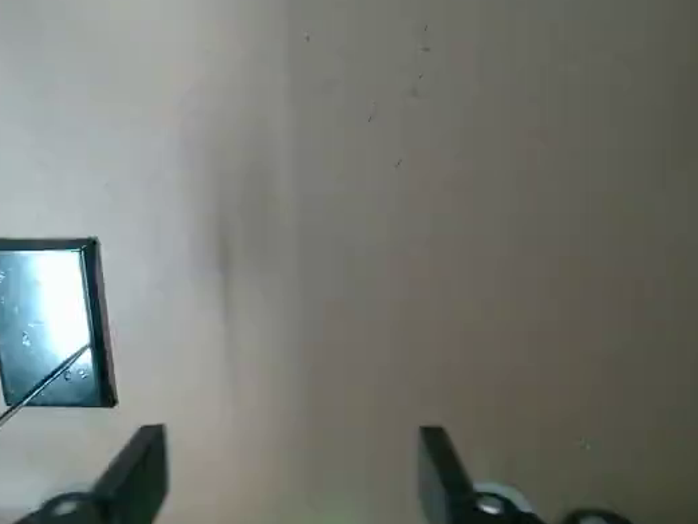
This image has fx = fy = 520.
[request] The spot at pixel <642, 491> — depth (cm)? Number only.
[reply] 65.9
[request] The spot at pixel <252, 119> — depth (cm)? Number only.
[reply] 53.6
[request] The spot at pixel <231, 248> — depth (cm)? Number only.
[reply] 57.1
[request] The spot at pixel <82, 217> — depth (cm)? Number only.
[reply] 56.0
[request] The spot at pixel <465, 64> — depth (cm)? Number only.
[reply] 52.6
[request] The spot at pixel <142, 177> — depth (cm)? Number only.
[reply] 54.9
